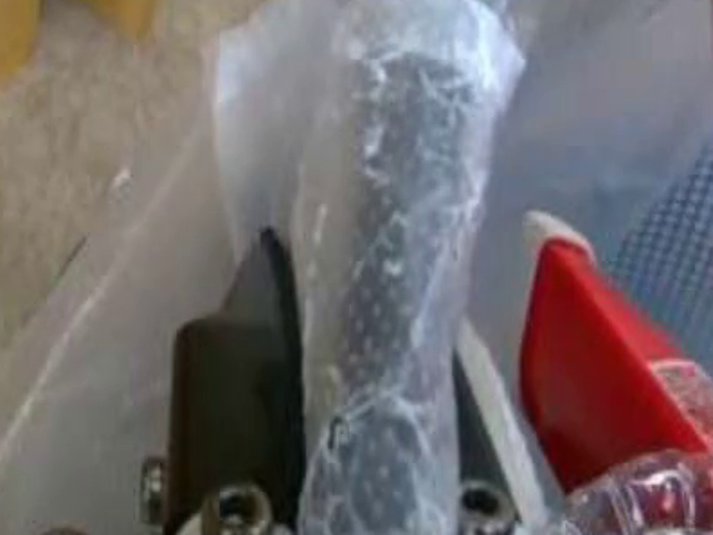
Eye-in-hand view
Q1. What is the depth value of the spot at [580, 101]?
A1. 18.0 cm

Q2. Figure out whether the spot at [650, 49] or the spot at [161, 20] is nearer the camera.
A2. the spot at [650, 49]

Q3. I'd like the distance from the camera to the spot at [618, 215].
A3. 20.3 cm

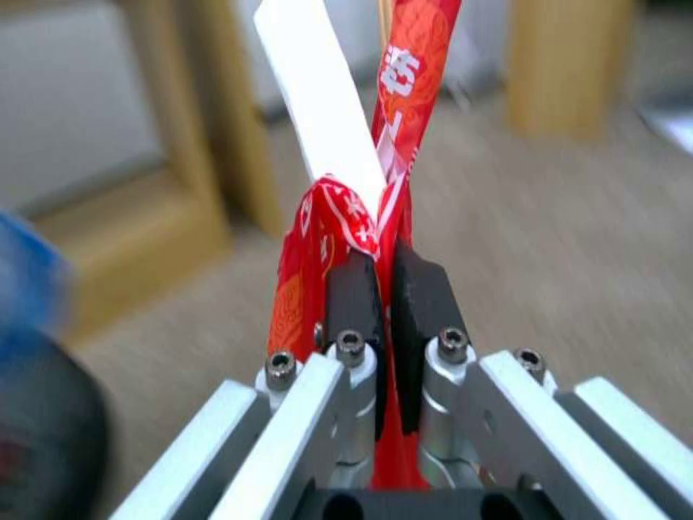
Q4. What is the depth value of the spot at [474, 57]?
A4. 117.2 cm

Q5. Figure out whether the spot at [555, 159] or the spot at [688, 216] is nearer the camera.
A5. the spot at [688, 216]

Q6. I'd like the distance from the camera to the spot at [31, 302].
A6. 24.4 cm

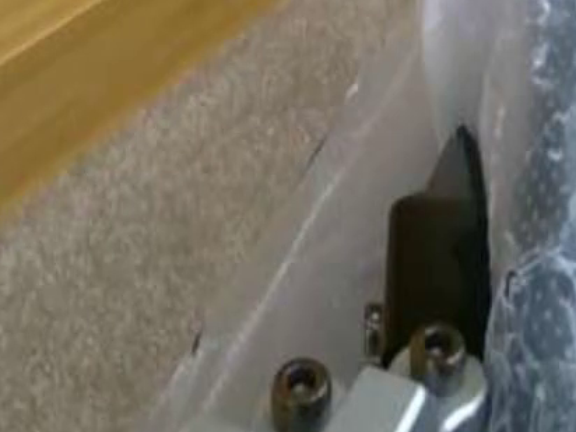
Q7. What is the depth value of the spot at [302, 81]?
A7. 55.4 cm

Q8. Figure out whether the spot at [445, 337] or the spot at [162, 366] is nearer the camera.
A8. the spot at [445, 337]

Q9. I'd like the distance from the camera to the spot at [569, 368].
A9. 8.0 cm

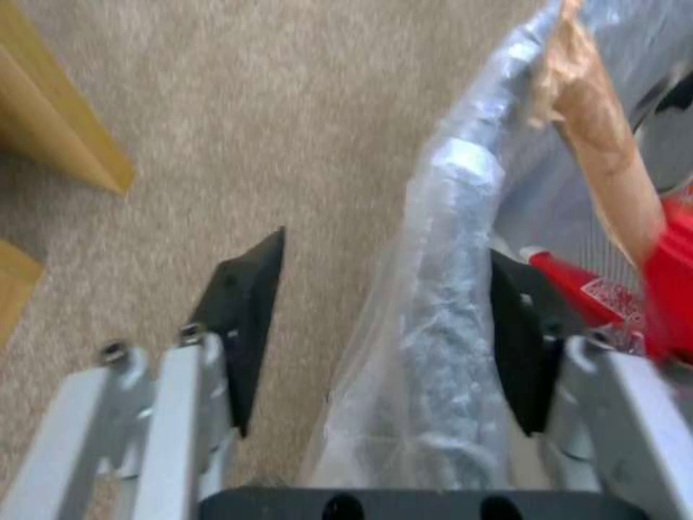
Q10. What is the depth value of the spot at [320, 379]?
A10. 33.3 cm

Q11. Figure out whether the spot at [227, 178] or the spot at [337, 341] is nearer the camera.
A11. the spot at [337, 341]

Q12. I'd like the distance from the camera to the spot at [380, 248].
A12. 37.4 cm

